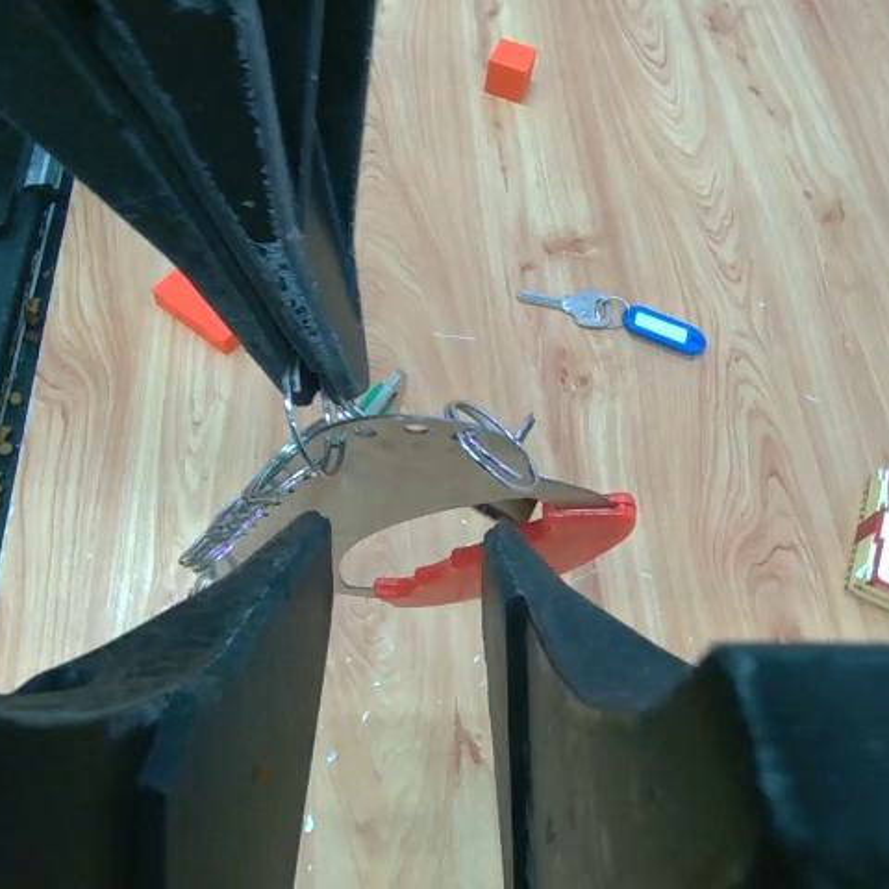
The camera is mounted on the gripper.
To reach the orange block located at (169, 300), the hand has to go left.
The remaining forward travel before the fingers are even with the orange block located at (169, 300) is 0.23 m.
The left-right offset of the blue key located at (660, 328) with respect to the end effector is 0.13 m right.
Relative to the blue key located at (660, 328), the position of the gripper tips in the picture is lower.
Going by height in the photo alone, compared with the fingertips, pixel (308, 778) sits lower.
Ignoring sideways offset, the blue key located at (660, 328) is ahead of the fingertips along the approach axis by 0.25 m.
